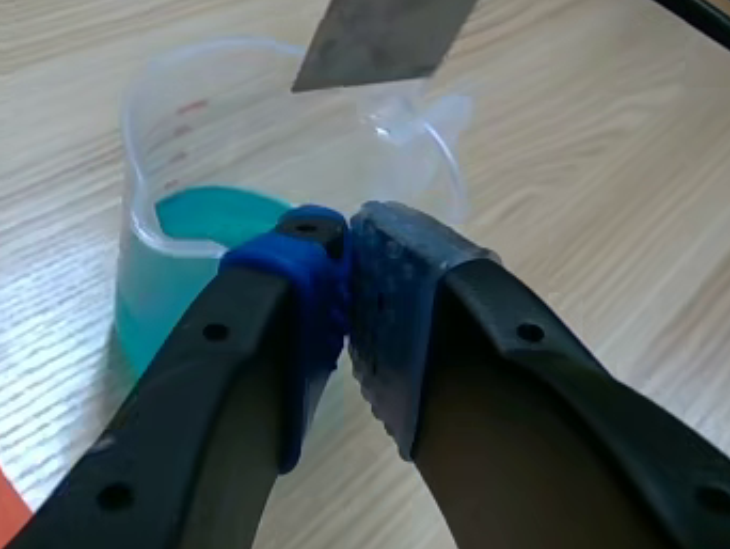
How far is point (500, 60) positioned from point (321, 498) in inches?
11.64

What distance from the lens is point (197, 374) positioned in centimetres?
7.9

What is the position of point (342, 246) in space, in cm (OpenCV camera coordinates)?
(-0.3, -0.4, 11.4)

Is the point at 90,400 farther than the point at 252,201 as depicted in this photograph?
No

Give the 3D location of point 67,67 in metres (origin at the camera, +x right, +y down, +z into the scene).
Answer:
(-0.129, -0.089, 0.347)

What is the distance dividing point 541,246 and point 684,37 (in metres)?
0.280

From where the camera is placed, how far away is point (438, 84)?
0.435 metres

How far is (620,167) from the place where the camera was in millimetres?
442

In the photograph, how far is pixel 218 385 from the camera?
0.078 meters

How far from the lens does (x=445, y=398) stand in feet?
0.312

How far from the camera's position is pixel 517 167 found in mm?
412

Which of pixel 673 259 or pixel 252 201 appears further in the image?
pixel 673 259

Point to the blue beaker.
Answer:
(199,225)

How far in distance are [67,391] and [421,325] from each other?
7.38 inches

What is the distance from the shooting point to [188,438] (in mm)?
71

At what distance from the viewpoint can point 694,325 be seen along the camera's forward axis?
38.1cm

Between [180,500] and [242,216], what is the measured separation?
0.226 meters

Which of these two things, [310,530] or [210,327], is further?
[310,530]
